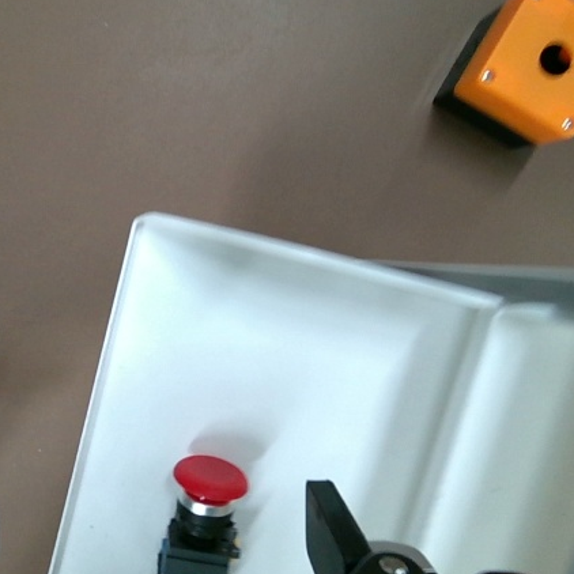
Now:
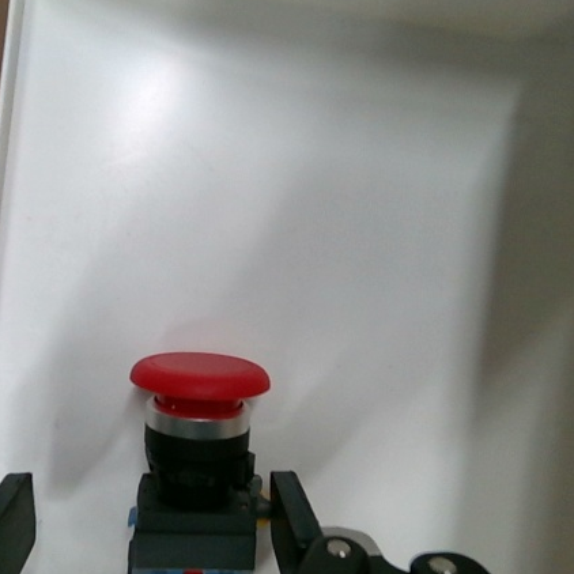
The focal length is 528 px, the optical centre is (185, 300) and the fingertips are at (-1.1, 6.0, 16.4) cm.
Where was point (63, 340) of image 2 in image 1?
[133, 440]
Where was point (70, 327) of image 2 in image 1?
[138, 433]
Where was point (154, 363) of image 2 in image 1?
[185, 469]
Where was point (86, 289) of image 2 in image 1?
[150, 414]
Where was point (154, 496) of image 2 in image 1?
[177, 536]
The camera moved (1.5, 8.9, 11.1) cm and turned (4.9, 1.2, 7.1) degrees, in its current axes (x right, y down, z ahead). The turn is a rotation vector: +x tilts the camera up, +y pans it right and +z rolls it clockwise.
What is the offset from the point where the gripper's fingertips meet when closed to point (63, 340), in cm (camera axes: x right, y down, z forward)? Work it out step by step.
In image 1: (133, 440)
Lens distortion: small
Corrected for the turn = (133, 440) rotated by (-4.9, -1.2, -7.1) degrees = (141, 496)
Disparity in y = 496 − 340 = 156 px
Pixels from centre = 496 − 300 = 196 px
Depth = (focal length × move down − pixels from centre × move ahead) ÷ disparity = (528 × 8.9 − 196 × 11.1) ÷ 156 = (4699.2 − 2175.6) ÷ 156 = 2523.6 ÷ 156 = 16.2 cm
Right of the camera = (x − centre x) × depth ÷ focal length = (63 − 185) × 16.2 ÷ 528 = -3.7 cm
Down from the camera = (y − centre y) × depth ÷ focal length = (340 − 300) × 16.2 ÷ 528 = 1.2 cm
Offset = (right, down, depth) − fingertips = (-3.7, 1.2, 16.2) − (-1.1, 6.0, 16.4) = (-2.6, -4.8, -0.2) cm
Would the fingertips close on that exact spot? no
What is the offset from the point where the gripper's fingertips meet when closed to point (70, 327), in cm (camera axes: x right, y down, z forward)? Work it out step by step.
In image 1: (138, 433)
Lens distortion: small
Corrected for the turn = (138, 433) rotated by (-4.9, -1.2, -7.1) degrees = (146, 488)
Disparity in y = 488 − 327 = 161 px
Pixels from centre = 488 − 300 = 188 px
Depth = (focal length × move down − pixels from centre × move ahead) ÷ disparity = (528 × 8.9 − 188 × 11.1) ÷ 161 = (4699.2 − 2086.8) ÷ 161 = 2612.4 ÷ 161 = 16.2 cm
Right of the camera = (x − centre x) × depth ÷ focal length = (70 − 185) × 16.2 ÷ 528 = -3.5 cm
Down from the camera = (y − centre y) × depth ÷ focal length = (327 − 300) × 16.2 ÷ 528 = 0.8 cm
Offset = (right, down, depth) − fingertips = (-3.5, 0.8, 16.2) − (-1.1, 6.0, 16.4) = (-2.4, -5.2, -0.2) cm
Would the fingertips close on that exact spot? no
